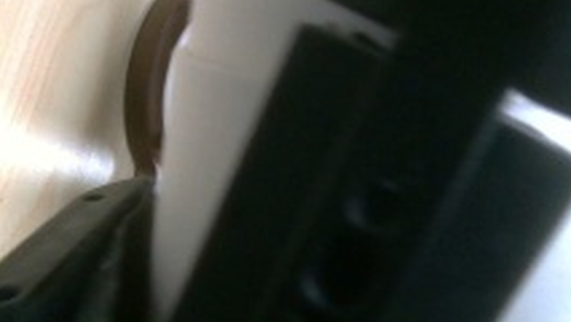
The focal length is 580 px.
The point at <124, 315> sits eight centimetres from the camera.
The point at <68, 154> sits twenty-three centimetres from the camera.
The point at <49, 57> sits twenty-one centimetres from the camera.
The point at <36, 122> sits twenty-one centimetres from the camera.
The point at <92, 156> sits twenty-five centimetres from the camera.
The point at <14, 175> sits twenty-one centimetres from the camera.
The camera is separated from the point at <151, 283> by eight centimetres.
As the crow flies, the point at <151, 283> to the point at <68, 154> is sixteen centimetres.
